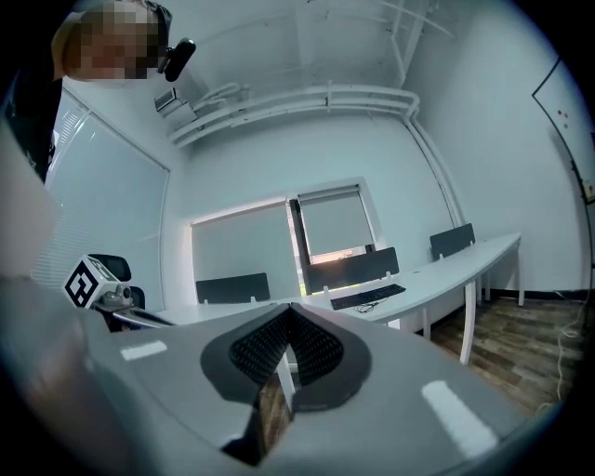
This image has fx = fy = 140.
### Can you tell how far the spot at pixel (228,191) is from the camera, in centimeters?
~144.9 cm

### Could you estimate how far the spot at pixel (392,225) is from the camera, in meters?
~1.188 m

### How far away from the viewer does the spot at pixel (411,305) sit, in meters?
~0.491 m

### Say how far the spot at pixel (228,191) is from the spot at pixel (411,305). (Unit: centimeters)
~179.9 cm

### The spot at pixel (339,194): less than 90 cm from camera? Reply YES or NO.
NO

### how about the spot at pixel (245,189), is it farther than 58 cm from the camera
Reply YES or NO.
YES

